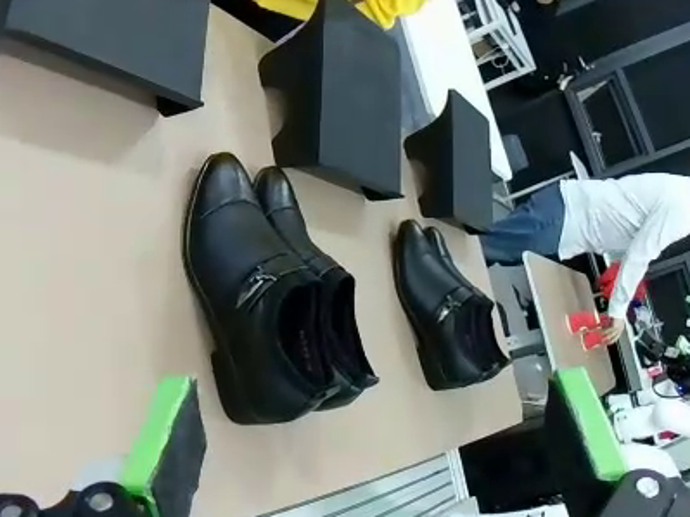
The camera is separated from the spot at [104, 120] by 53 cm.
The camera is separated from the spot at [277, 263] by 55 cm.
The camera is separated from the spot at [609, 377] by 280 cm.
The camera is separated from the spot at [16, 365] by 40 cm.
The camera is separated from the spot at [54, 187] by 47 cm.
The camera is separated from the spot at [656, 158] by 413 cm.
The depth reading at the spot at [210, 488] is 51 cm.
